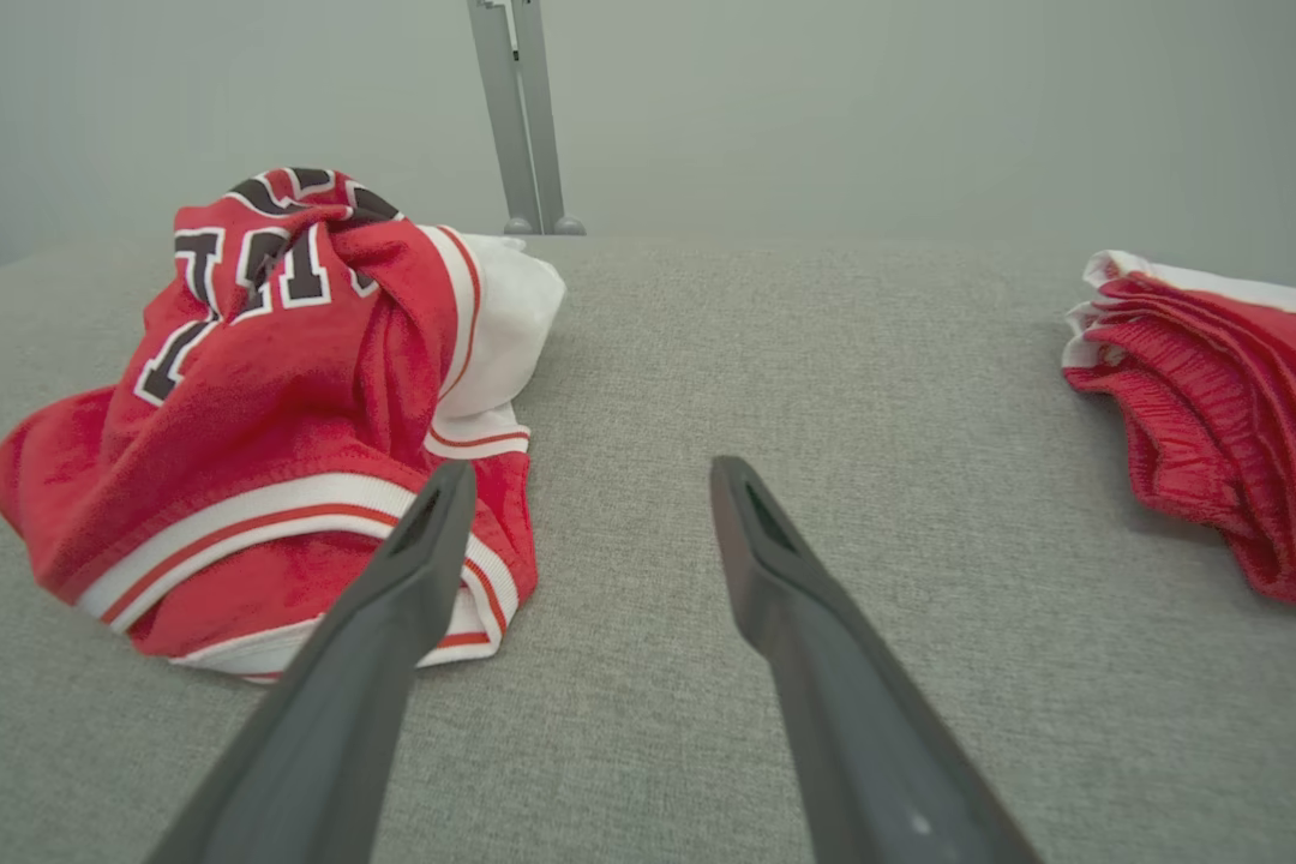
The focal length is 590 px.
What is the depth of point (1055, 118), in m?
0.566
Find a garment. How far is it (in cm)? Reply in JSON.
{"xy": [205, 487], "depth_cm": 17.4}
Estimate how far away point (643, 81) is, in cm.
63.0
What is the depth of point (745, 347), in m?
0.288
